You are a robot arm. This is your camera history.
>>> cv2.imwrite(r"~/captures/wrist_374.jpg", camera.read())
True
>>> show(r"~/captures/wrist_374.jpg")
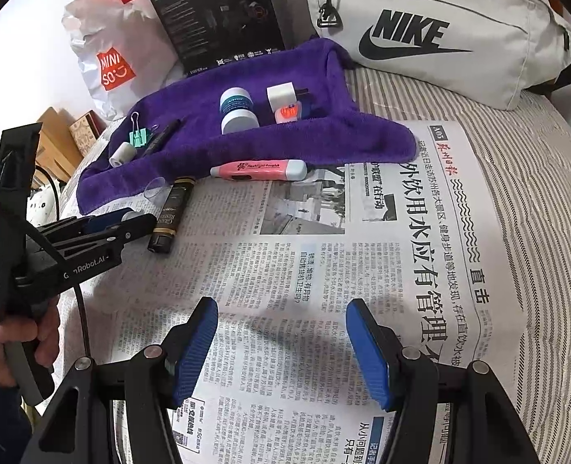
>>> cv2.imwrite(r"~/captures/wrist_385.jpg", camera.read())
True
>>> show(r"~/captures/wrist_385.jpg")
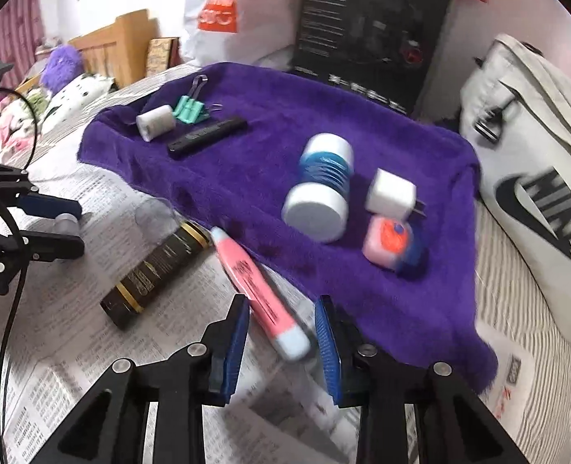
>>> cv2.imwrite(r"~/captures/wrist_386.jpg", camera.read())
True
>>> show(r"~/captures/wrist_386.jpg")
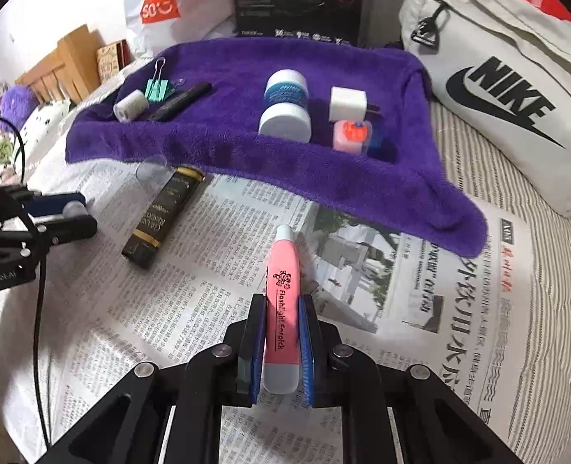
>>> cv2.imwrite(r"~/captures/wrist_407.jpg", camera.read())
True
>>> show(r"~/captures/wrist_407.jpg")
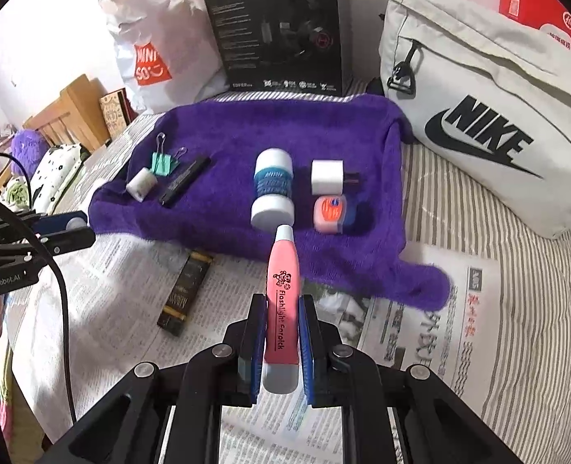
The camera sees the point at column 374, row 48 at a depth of 0.327 m.
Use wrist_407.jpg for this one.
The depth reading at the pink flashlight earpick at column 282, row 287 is 0.120 m.
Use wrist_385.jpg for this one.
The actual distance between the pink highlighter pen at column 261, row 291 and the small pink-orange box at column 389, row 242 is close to 0.078 m.
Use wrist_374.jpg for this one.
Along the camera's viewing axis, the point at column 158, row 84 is 0.400 m out.
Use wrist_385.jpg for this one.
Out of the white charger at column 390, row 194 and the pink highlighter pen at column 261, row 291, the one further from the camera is the white charger.
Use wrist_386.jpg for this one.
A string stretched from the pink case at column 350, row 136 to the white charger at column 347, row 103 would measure 0.039 m.
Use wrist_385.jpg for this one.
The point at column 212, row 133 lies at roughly 0.208 m from the camera.
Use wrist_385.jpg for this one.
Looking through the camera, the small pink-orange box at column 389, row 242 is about 0.140 m away.
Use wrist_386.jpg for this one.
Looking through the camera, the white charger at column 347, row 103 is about 0.177 m away.
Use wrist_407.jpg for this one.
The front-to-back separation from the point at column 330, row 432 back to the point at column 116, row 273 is 0.102 m.
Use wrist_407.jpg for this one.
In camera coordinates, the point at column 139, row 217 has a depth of 0.224 m.
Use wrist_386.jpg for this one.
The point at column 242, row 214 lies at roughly 0.159 m from the camera.
